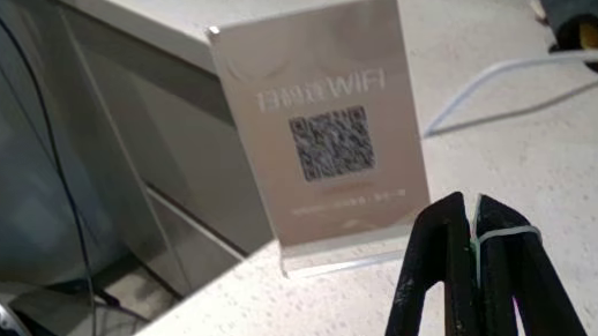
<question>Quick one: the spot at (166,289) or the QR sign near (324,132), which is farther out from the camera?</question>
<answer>That would be the spot at (166,289).</answer>
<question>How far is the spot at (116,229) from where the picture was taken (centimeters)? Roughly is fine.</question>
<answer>Close to 172 cm.</answer>
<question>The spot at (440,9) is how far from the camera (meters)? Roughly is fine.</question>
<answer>That's 0.70 m.</answer>
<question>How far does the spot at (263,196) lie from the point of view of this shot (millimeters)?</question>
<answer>Close to 437 mm.</answer>
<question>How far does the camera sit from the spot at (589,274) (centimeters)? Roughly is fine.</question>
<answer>The camera is 40 cm from the spot at (589,274).</answer>
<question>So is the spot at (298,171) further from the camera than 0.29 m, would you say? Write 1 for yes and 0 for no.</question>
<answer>1</answer>
